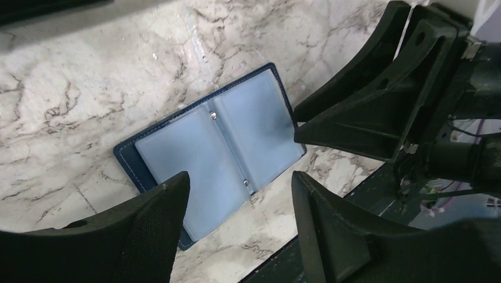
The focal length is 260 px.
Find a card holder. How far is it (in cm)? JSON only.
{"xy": [223, 141], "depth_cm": 22.1}
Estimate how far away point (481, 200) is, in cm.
60.4
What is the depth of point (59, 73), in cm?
16.3
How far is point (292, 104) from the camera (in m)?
0.27
